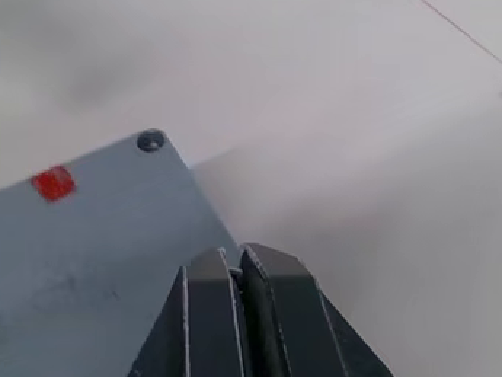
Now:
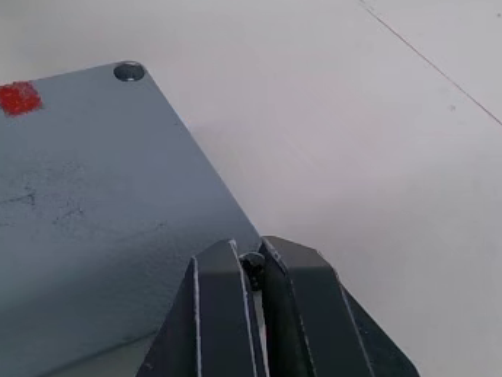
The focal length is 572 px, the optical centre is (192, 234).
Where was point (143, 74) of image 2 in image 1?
[163, 141]
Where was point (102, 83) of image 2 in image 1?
[126, 157]
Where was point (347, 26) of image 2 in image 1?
[388, 12]
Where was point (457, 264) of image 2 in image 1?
[500, 270]
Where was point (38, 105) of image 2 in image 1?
[73, 189]
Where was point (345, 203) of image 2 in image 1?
[383, 216]
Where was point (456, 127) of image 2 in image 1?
out of view
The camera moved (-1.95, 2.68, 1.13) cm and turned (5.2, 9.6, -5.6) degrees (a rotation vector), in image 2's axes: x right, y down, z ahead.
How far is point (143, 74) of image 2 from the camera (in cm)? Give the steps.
Same point in image 1: (163, 141)
Lens distortion: small
Corrected for the turn = (163, 141) rotated by (-5.2, -9.6, 5.6) degrees = (73, 185)
Disparity in y = 185 − 74 = 111 px
Pixels from centre = 185 − 234 = -49 px
Depth = (focal length × move down − pixels from centre × move ahead) / disparity = (572 × 2.68 − (-49) × 1.13) / 111 = (1532.96 − (-55.37)) / 111 = 1588.33 / 111 = 14.3 cm
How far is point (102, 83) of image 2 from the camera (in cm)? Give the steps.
Same point in image 1: (126, 157)
Lens distortion: small
Corrected for the turn = (126, 157) rotated by (-5.2, -9.6, 5.6) degrees = (33, 197)
Disparity in y = 197 − 83 = 114 px
Pixels from centre = 197 − 234 = -37 px
Depth = (focal length × move down − pixels from centre × move ahead) / disparity = (572 × 2.68 − (-37) × 1.13) / 114 = (1532.96 − (-41.81)) / 114 = 1574.77 / 114 = 13.8 cm
